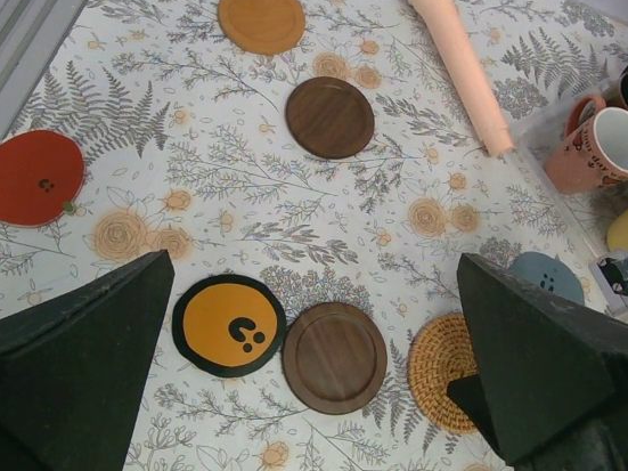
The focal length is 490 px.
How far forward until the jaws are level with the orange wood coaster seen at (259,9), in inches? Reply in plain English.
Measured along the approach axis, the fingertips are short of the orange wood coaster seen at (259,9) by 15.8 inches.

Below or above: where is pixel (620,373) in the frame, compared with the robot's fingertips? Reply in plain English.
Pixel (620,373) appears below the robot's fingertips in the frame.

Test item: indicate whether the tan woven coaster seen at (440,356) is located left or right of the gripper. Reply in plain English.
The side of the gripper that the tan woven coaster seen at (440,356) is on is the right.

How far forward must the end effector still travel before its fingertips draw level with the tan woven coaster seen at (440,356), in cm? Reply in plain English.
The remaining forward travel before the fingers are even with the tan woven coaster seen at (440,356) is 9.1 centimetres.

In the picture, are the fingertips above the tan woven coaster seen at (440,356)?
Yes.

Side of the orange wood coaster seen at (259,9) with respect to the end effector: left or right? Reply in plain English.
With the gripper as reference, the orange wood coaster seen at (259,9) sits to the left.

